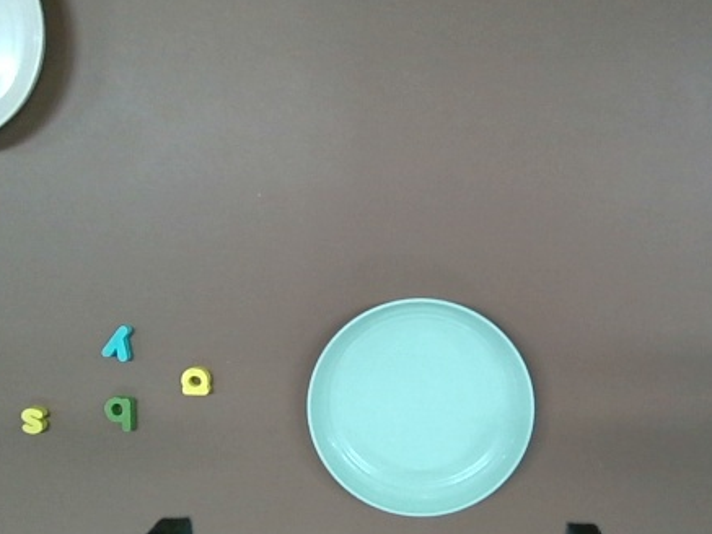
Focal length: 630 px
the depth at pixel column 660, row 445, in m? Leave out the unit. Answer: 0.539
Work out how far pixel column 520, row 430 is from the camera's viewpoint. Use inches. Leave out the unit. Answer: 21.1
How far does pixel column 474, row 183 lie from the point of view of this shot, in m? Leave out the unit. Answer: 0.542
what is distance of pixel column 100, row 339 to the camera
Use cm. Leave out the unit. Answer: 60.1
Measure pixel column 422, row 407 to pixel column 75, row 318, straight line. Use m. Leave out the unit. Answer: 0.327
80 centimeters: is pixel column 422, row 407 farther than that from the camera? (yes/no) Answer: no
